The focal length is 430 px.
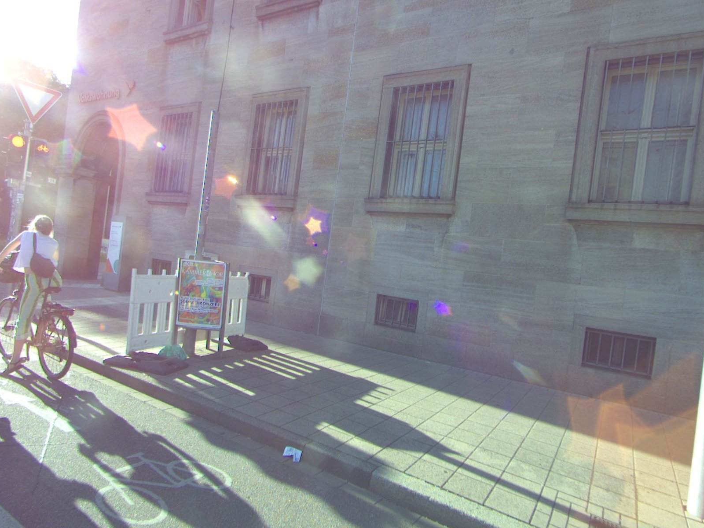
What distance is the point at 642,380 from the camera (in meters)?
5.60

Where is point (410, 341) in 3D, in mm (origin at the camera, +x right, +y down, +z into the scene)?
(996, 1270, 7330)

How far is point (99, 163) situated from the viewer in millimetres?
14550

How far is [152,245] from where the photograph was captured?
11377mm

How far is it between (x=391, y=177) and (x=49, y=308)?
17.8 feet

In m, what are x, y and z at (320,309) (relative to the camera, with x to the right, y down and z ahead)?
(-0.62, 0.85, 8.39)

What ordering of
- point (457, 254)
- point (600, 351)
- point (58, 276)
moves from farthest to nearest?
point (457, 254), point (600, 351), point (58, 276)

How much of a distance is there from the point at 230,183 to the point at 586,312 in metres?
7.59

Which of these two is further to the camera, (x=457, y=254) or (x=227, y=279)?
(x=457, y=254)

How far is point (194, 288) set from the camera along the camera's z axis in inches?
228

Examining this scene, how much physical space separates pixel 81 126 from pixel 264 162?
7731 millimetres

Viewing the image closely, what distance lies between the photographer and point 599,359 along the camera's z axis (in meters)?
5.95

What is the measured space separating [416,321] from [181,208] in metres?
6.75

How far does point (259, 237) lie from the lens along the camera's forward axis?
937 centimetres

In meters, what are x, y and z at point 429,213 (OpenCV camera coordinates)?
(1.29, -0.81, 7.23)

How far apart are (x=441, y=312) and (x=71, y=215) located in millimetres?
12471

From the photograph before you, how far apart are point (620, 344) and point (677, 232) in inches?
62.3

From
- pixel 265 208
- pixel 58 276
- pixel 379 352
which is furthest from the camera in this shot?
pixel 265 208

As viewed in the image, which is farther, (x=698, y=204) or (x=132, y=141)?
(x=132, y=141)

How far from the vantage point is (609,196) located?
625cm

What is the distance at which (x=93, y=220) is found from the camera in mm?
14527

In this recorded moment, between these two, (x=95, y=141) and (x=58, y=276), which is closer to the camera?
(x=58, y=276)

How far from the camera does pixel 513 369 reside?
643 cm
